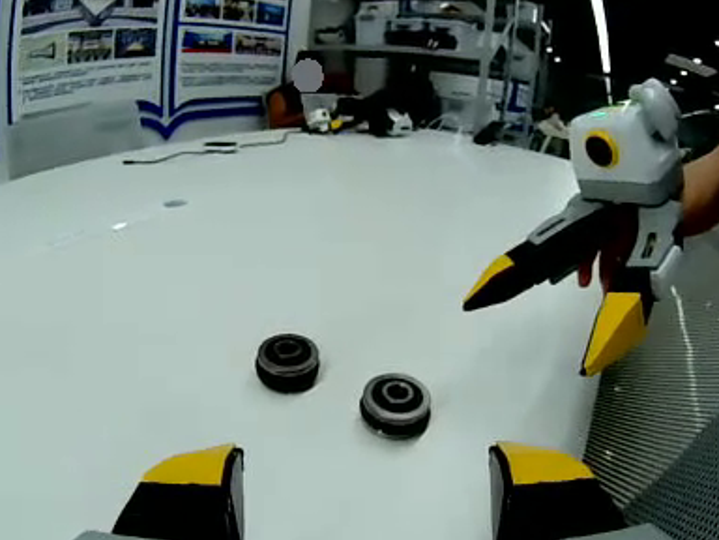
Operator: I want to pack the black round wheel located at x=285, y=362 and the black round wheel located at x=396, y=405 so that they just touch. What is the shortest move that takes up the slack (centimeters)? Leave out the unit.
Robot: 3.6
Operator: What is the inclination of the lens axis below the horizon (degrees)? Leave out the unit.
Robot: 27
